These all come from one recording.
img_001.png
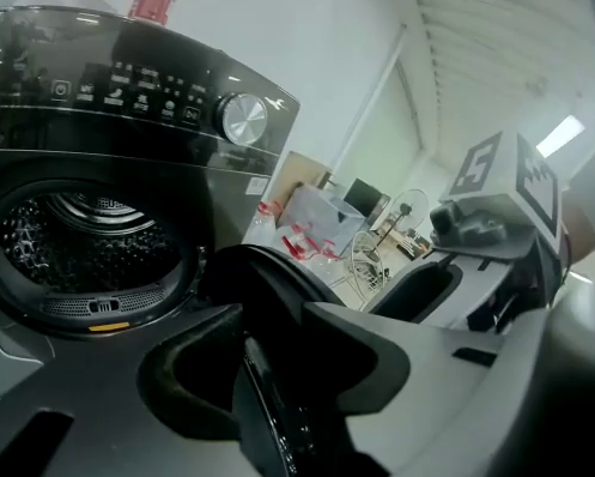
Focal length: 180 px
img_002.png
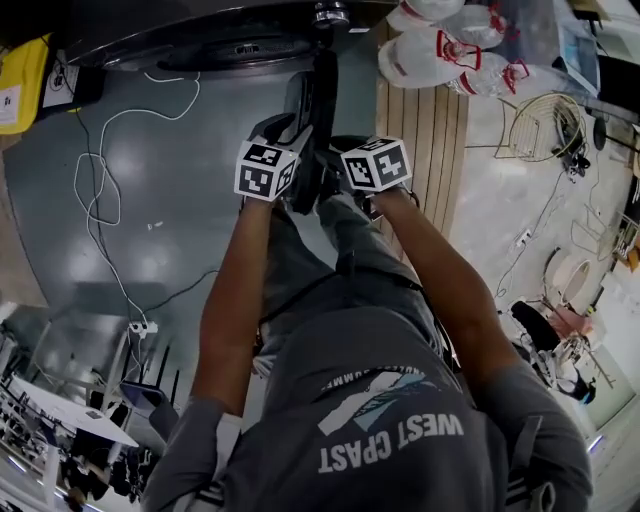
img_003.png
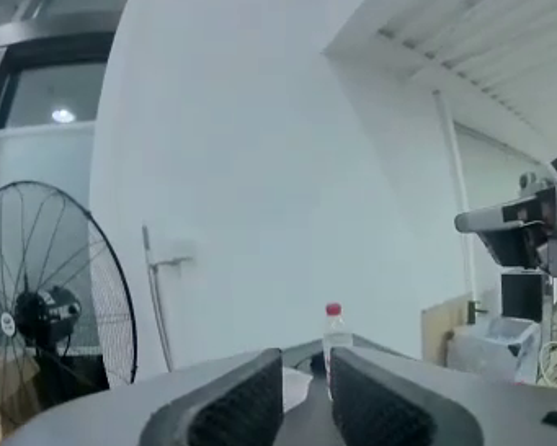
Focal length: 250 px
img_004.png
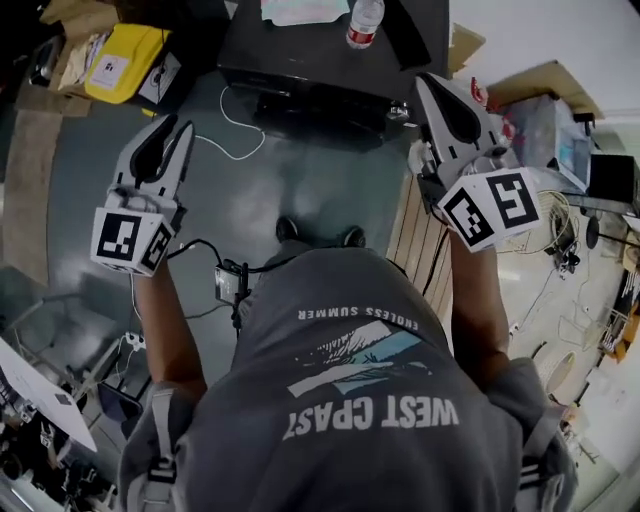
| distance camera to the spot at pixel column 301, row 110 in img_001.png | 1048 millimetres |
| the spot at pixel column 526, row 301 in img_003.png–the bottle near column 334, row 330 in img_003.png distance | 2303 millimetres |
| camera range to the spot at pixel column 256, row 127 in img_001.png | 200 millimetres |
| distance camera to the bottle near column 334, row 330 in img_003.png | 489 millimetres |
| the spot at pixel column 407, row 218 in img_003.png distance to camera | 1425 millimetres |
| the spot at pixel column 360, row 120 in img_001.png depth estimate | 1477 millimetres |
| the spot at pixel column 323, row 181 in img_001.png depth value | 1599 millimetres |
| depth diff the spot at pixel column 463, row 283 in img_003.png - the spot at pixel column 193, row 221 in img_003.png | 559 millimetres |
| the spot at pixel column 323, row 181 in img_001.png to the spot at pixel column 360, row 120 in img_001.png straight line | 708 millimetres |
